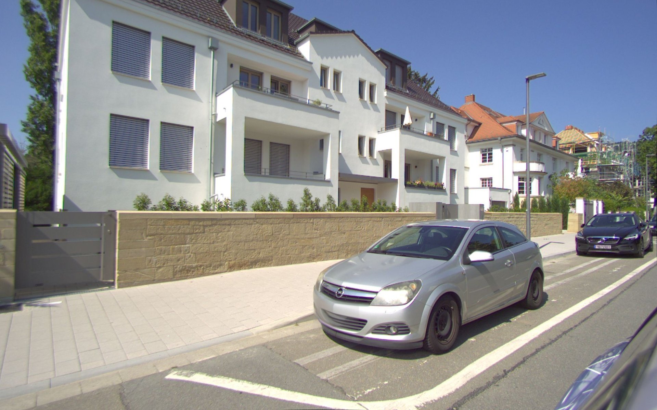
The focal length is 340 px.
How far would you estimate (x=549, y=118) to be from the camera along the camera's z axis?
40.4 metres

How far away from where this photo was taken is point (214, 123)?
13182mm

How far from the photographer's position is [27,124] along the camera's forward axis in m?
30.1

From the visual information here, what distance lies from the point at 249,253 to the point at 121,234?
8.28 ft

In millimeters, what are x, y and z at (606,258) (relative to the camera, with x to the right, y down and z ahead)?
(9038, 1774, 10887)

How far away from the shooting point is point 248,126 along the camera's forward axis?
45.8ft

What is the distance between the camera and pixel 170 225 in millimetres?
6528

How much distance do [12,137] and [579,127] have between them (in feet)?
227

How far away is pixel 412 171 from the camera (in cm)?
2196

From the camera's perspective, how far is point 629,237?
36.0 feet

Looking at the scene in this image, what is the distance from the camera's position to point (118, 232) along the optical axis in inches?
238

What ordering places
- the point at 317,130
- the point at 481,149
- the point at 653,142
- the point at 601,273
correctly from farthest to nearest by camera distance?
the point at 653,142, the point at 481,149, the point at 317,130, the point at 601,273

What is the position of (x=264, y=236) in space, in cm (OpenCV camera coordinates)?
(-137, 79, 784)

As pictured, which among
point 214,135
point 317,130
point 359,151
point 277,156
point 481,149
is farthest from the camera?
point 481,149

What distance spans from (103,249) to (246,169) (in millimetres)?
9001

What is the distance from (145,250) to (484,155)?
35788mm

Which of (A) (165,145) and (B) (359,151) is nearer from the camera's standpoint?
(A) (165,145)

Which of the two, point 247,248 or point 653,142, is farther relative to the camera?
point 653,142

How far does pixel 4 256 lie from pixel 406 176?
65.7 ft

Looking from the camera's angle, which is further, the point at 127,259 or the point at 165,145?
the point at 165,145

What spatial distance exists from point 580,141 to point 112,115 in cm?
6192

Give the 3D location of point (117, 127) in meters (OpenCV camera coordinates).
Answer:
(-6.82, -2.35, 11.23)

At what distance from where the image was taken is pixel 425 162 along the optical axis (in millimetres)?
22029
